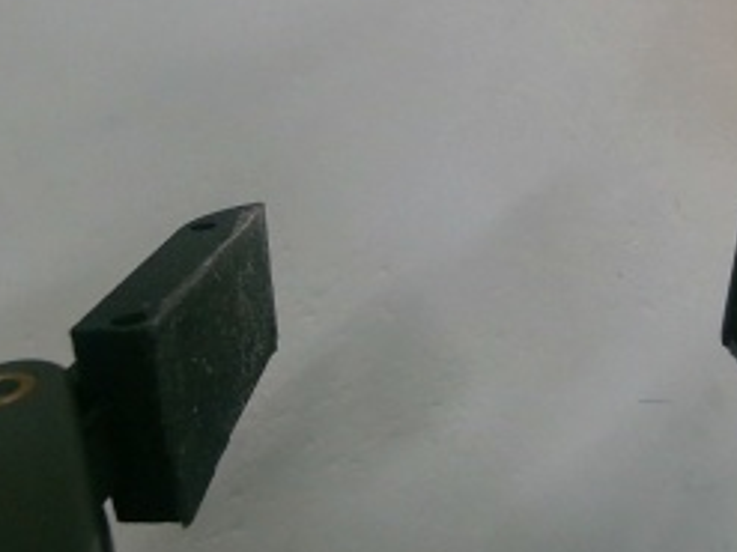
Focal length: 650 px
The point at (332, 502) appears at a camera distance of 13 cm.
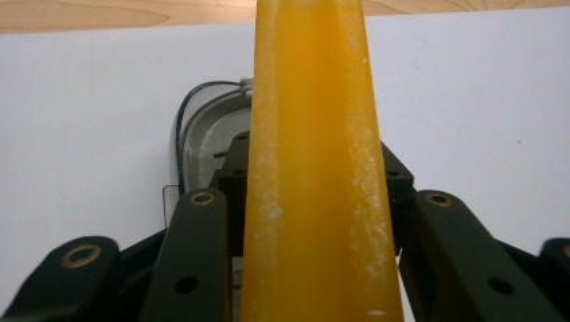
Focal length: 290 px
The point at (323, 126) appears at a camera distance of 8 cm.
